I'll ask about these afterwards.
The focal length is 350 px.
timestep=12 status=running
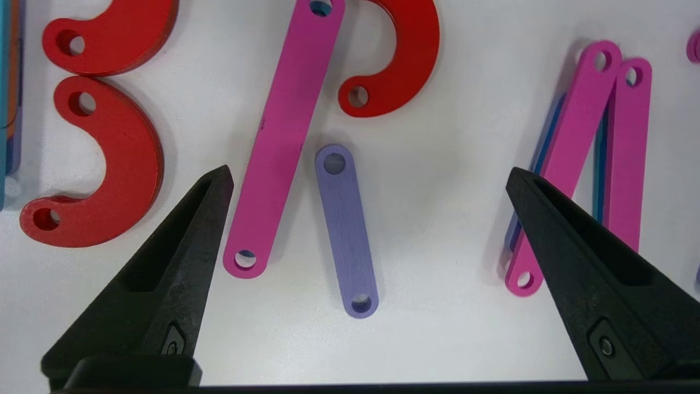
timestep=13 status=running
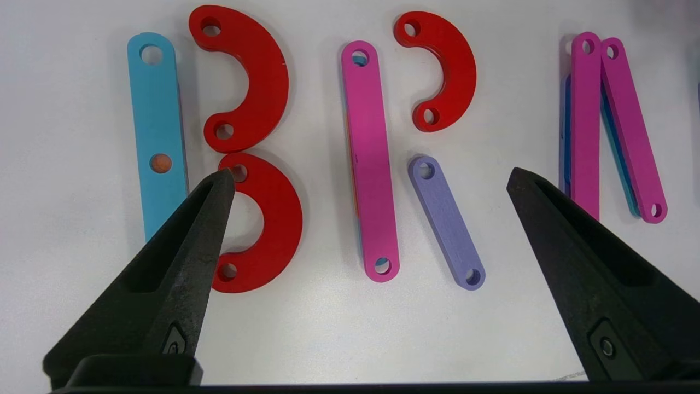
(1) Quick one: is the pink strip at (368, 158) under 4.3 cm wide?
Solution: Yes
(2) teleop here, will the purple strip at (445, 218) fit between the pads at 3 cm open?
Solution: Yes
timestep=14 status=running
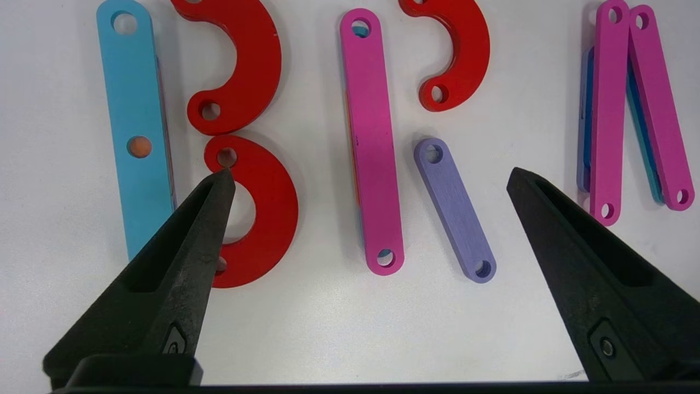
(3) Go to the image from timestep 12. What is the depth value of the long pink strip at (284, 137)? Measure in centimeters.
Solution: 15.3 cm, roughly.
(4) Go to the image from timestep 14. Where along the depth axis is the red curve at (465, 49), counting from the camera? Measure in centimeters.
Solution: Approximately 18.6 cm.
